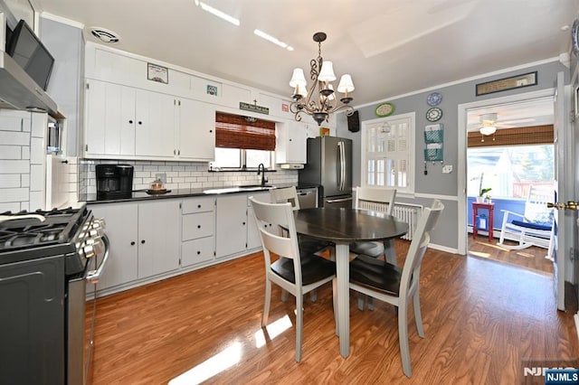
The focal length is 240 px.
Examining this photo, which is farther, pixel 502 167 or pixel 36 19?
pixel 502 167

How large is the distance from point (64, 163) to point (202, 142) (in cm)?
142

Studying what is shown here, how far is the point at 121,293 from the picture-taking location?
2.26 m

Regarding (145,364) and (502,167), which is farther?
(502,167)

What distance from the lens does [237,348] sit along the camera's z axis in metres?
1.57

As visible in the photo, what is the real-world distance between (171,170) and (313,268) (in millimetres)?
2380

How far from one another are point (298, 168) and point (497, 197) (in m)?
4.30

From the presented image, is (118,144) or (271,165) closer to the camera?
(118,144)

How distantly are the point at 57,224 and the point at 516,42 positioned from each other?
4.00m

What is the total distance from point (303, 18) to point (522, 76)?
9.44 feet

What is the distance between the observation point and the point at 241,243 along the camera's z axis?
3.18 metres

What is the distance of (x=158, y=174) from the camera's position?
3016 millimetres

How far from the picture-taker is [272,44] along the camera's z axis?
7.97 ft

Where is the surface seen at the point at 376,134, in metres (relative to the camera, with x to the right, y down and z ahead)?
(1.63, -1.09, 4.39)

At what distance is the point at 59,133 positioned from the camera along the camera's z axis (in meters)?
1.92

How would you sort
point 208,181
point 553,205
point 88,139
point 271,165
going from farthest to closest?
point 271,165 → point 208,181 → point 88,139 → point 553,205

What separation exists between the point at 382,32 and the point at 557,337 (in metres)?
2.75

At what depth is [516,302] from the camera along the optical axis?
6.98 ft

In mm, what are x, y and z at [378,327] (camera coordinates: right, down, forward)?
(667, 1012, 1767)

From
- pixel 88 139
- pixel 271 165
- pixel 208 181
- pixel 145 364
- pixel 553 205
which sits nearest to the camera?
pixel 145 364

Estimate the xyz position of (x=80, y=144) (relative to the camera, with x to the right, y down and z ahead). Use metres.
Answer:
(-1.95, -0.45, 2.20)

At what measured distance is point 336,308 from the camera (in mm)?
1574

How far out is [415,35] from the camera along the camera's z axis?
7.36 feet
